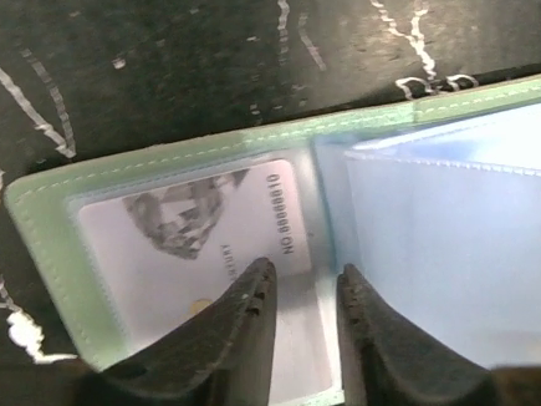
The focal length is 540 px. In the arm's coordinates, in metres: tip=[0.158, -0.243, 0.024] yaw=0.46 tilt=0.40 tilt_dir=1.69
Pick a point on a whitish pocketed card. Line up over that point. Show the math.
Whitish pocketed card: pixel (177, 236)
Where the gripper would land: (302, 269)
Gap right in the image: about -0.033 m
Gap up in the image: about 0.014 m
Image right, in the arm's axes = (cos(yaw), sin(yaw)) = (cos(0.46), sin(0.46)) = (0.896, 0.444)
Image up, in the arm's axes = (-sin(yaw), cos(yaw)) = (-0.444, 0.896)
Move = gap right * image right + gap up * image up = -0.033 * (0.896, 0.444) + 0.014 * (-0.444, 0.896) = (-0.036, -0.002) m
Goal = tip + move = (0.158, -0.243) + (-0.036, -0.002) = (0.122, -0.245) m
Length of the move = sqrt((-0.036)^2 + (-0.002)^2) = 0.036 m
Already lined up (within 0.02 m)? 0.036 >= 0.02, so no
